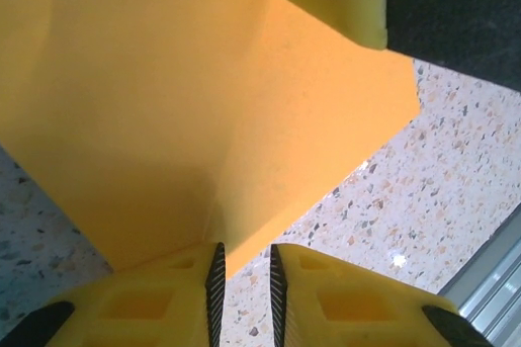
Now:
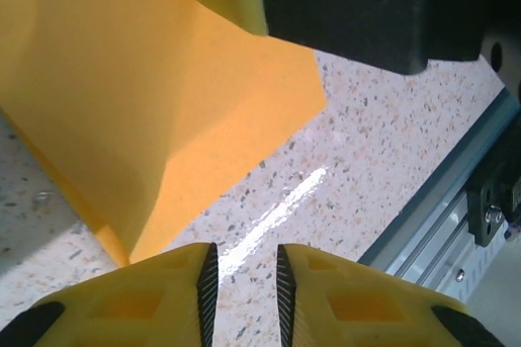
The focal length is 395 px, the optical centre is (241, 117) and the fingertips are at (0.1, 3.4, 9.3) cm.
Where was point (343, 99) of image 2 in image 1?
[439, 109]
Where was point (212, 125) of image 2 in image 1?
[277, 150]
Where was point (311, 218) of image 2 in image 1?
[389, 250]
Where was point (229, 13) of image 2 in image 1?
[324, 14]
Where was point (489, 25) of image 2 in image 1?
out of view
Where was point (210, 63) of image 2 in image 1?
[278, 70]
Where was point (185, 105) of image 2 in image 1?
[243, 125]
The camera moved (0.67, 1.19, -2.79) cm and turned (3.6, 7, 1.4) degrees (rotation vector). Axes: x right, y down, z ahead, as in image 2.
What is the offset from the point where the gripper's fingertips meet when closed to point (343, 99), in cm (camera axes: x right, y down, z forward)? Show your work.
In image 1: (439, 109)
Lens distortion: small
Without the rotation = (439, 109) rotated by (-3.6, -7, -1.4) degrees = (382, 130)
Parallax in x = 382 - 343 = 39 px
Pixels from centre = 382 - 241 = 141 px
Depth = (focal length · move right - pixels from centre · move ahead) / parallax = (395 · 0.67 - 141 · (-2.79)) / 39 = (264.65 - (-393.39)) / 39 = 658.04 / 39 = 16.9 cm
Right of the camera = (x - centre x) · depth / focal length = (343 - 241) · 16.9 / 395 = 4.4 cm
Down from the camera = (y - centre y) · depth / focal length = (99 - 117) · 16.9 / 395 = -0.8 cm
From the fingertips = (right, down, depth) - fingertips = (4.4, -0.8, 16.9) - (0.1, 3.4, 9.3) = (4.3, -4.2, 7.6) cm
Between the fingers? no
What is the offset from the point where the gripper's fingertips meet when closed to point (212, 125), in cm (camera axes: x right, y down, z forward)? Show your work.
In image 1: (277, 150)
Lens distortion: small
Without the rotation = (277, 150) rotated by (-3.6, -7, -1.4) degrees = (230, 175)
Parallax in y = 175 - 125 = 50 px
Pixels from centre = 175 - 117 = 58 px
Depth = (focal length · move down - pixels from centre · move ahead) / parallax = (395 · 1.19 - 58 · (-2.79)) / 50 = (470.05 - (-161.82)) / 50 = 631.87 / 50 = 12.6 cm
Right of the camera = (x - centre x) · depth / focal length = (212 - 241) · 12.6 / 395 = -0.9 cm
Down from the camera = (y - centre y) · depth / focal length = (125 - 117) · 12.6 / 395 = 0.3 cm
From the fingertips = (right, down, depth) - fingertips = (-0.9, 0.3, 12.6) - (0.1, 3.4, 9.3) = (-1.0, -3.1, 3.3) cm
Between the fingers? no
